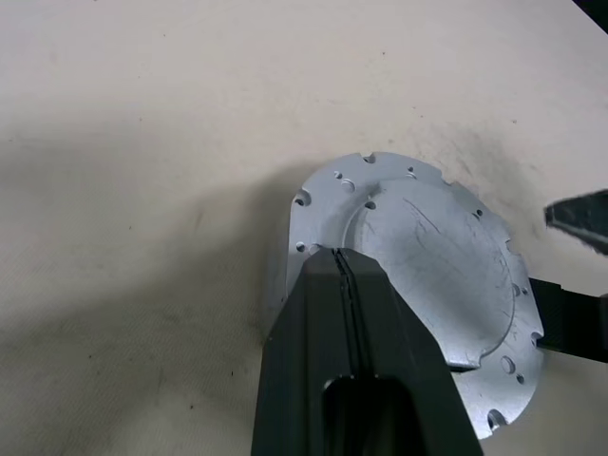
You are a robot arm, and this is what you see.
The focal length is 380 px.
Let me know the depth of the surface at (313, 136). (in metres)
0.180 meters
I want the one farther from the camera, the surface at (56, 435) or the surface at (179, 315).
the surface at (179, 315)
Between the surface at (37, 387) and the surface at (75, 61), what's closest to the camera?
the surface at (37, 387)
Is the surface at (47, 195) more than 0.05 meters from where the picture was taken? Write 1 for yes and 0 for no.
1
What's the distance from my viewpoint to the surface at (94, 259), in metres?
0.116 meters
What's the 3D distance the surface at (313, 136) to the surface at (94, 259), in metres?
0.109 meters
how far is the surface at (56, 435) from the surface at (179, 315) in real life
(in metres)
0.042 meters
